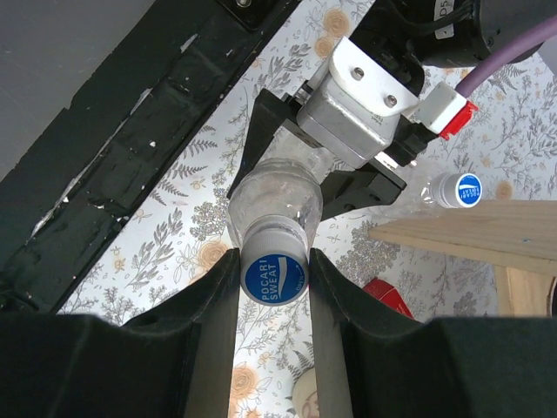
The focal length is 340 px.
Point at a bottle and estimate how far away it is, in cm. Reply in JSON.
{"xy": [433, 191], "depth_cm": 30.5}
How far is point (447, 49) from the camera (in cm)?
18.9
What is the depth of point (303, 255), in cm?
14.2
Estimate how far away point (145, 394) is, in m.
0.030
